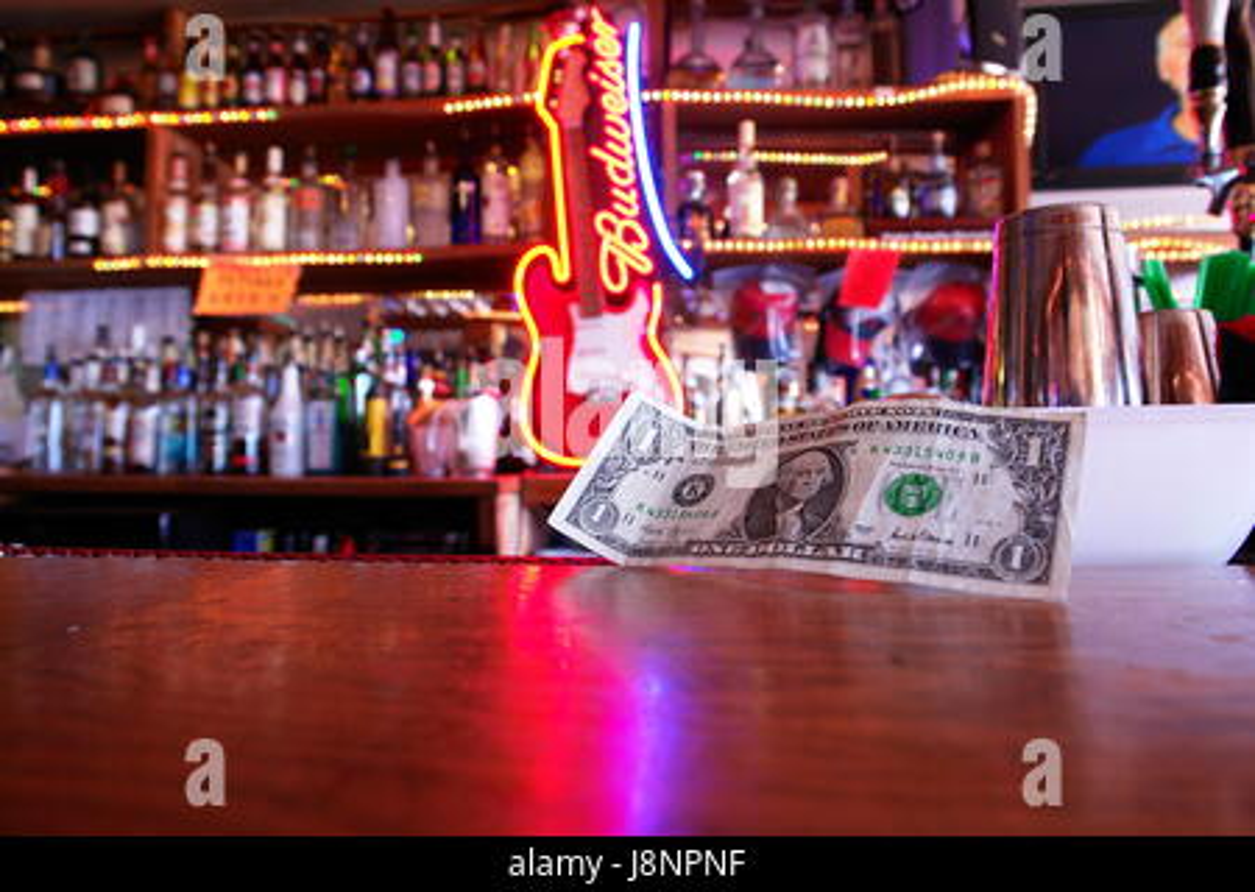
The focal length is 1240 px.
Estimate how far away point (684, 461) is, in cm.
66.6
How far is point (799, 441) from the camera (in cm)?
64.7
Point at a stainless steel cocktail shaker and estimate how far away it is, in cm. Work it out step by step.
Position in the image: (1061, 310)
Endpoints: (1061, 204), (1061, 405)
Size in the image = 405 − 204 = 201 px
True size ≈ 11.5 cm
Depth = focal length × true size / size in the image = 1240 × 11.5 / 201 = 70.9 cm
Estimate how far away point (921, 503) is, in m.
0.595
